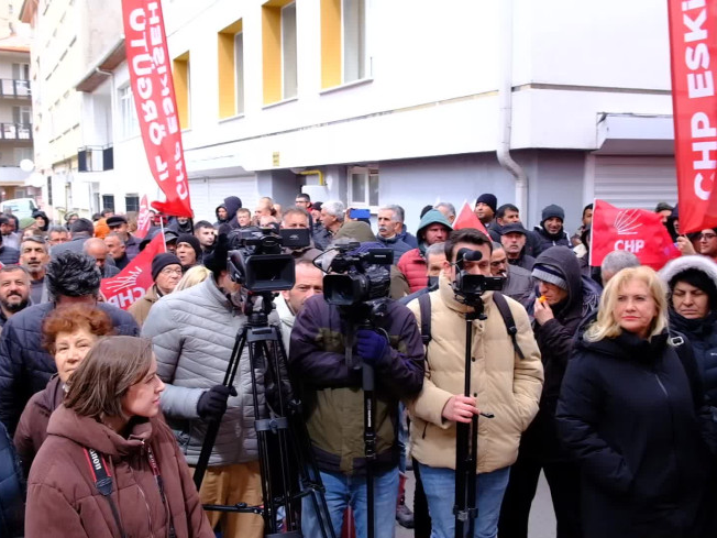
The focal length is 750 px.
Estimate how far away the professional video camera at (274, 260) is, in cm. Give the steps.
Edges: (230, 242), (310, 242)
Actual size ≈ 33.1 cm
Apparent size = 310 - 230 = 80 px
Depth = focal length × actual size / apparent size = 750 × 33.1 / 80 = 310.3 cm
